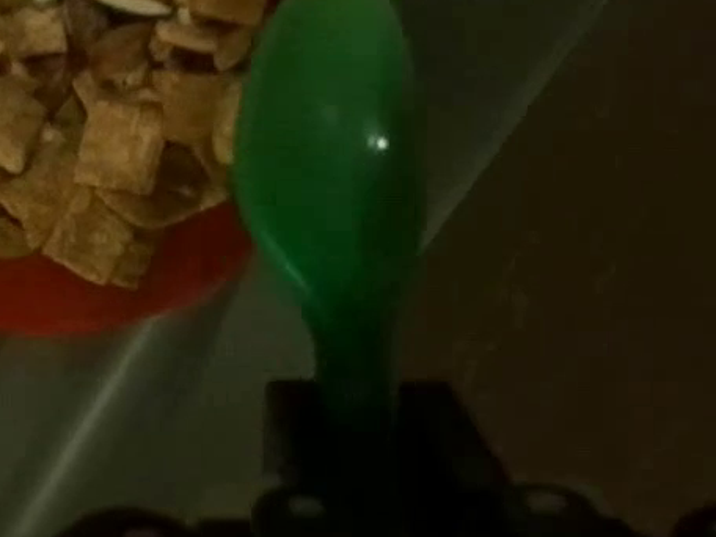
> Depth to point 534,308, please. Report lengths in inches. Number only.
16.1
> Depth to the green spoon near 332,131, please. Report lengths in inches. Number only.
6.6
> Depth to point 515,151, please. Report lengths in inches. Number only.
16.2
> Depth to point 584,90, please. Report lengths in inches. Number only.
15.3
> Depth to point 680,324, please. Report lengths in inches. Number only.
14.1
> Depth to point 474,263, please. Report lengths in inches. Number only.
17.1
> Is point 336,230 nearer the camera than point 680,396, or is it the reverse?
point 336,230
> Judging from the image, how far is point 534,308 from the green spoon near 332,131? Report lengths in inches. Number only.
10.0
